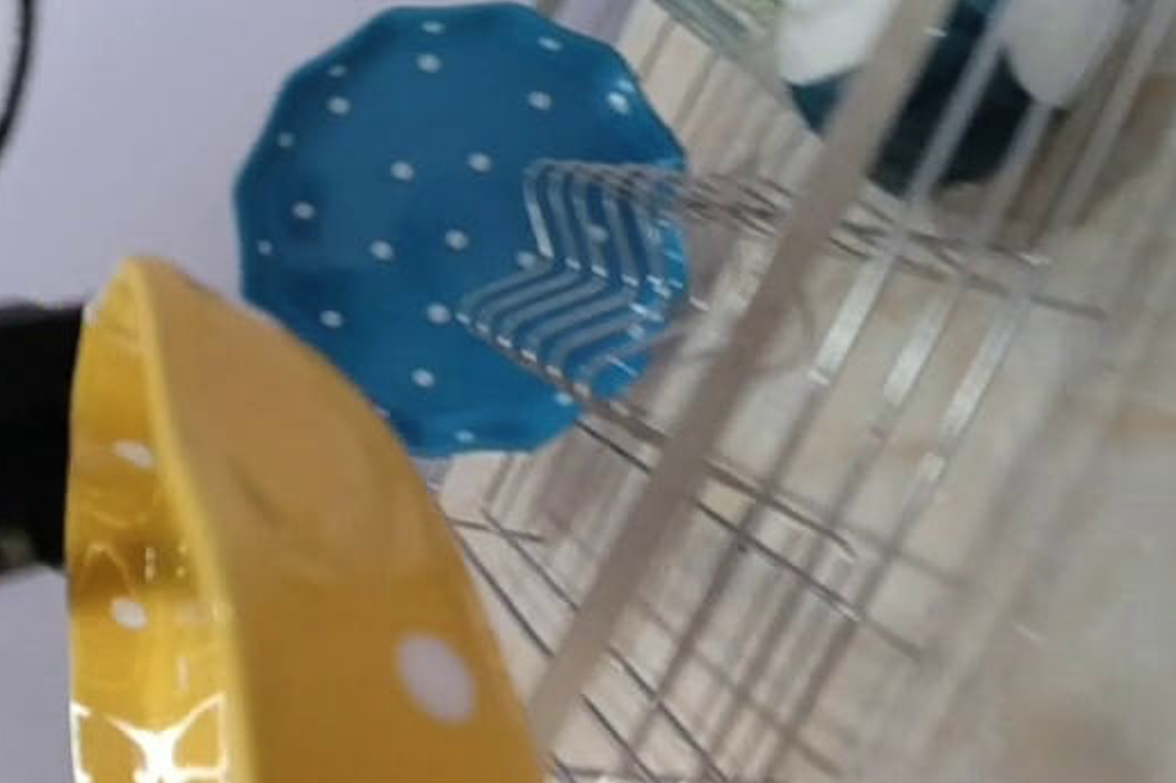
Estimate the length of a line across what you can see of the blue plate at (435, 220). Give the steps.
True span ≈ 19.7 cm
Edge pixels: (310, 62), (642, 372)
Span in pixels = sqrt((642 - 310)^2 + (372 - 62)^2) = 454 px
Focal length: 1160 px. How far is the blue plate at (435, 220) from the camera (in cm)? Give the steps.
Distance = focal length * true span / span in pixels = 1160 * 19.7 / 454 = 50.3 cm
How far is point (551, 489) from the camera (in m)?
0.576
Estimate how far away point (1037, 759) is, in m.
0.267
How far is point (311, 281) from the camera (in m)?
0.502
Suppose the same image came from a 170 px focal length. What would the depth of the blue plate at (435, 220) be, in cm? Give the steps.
Distance = focal length * true span / span in pixels = 170 * 19.7 / 454 = 7.4 cm
